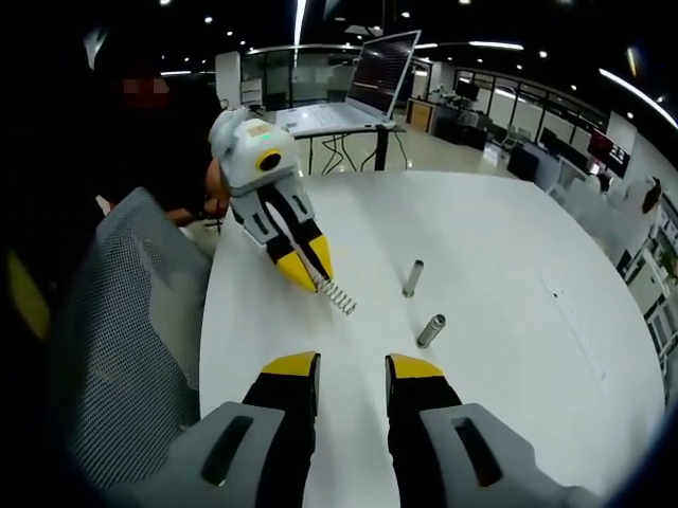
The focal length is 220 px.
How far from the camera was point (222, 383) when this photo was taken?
19.2 cm

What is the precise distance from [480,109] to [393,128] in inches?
255.67

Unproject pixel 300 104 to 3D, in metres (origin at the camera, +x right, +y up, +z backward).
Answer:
(-1.260, 4.068, -4.794)

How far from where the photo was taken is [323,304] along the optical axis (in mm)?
278

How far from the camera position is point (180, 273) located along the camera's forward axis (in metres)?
0.255

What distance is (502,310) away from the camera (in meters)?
0.275

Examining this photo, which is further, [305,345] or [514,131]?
[514,131]

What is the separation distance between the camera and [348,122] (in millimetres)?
436

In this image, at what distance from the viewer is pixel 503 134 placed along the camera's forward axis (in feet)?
13.364

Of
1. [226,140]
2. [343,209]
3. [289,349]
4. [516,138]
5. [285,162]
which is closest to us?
[226,140]

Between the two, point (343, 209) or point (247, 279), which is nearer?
point (247, 279)

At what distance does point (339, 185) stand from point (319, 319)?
1.125 ft

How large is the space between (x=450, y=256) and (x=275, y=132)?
0.318m

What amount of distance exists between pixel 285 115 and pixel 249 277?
491mm

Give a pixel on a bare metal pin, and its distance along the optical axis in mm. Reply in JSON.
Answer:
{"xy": [413, 278], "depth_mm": 268}

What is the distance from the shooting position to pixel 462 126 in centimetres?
385.5

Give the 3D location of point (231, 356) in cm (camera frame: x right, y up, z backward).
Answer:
(-13.5, -11.3, -21.7)

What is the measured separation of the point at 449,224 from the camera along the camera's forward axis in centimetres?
41.8
